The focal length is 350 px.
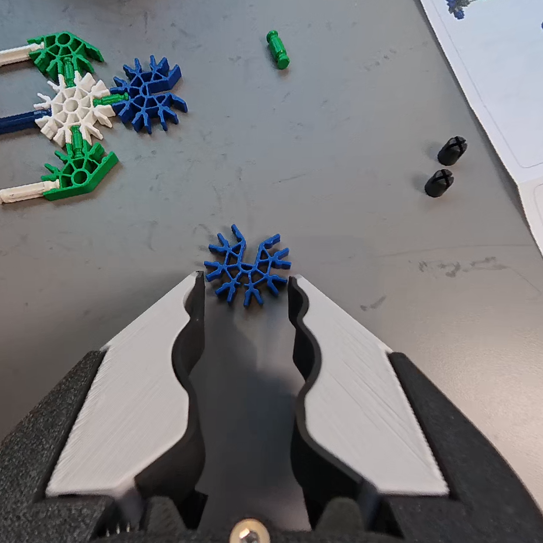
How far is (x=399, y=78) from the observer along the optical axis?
7.44 inches

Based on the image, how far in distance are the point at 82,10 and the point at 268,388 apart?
0.713 feet

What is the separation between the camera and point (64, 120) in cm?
17.8

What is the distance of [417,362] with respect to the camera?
5.92 inches

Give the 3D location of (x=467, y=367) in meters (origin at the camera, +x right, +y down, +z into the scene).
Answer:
(0.082, 0.043, 0.150)

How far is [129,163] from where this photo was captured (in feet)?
0.576

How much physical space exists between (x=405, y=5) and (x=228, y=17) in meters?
0.089

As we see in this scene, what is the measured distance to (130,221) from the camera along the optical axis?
0.549 feet

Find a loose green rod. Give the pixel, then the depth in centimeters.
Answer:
(277, 48), 18.6 centimeters

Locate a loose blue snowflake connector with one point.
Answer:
[247, 266]

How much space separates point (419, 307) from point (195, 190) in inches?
4.54

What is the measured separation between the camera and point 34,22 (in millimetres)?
197

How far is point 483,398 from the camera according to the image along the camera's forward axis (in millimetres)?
147

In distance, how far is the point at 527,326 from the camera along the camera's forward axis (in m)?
0.155

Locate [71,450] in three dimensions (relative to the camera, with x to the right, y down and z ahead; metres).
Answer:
(-0.039, 0.036, 0.062)
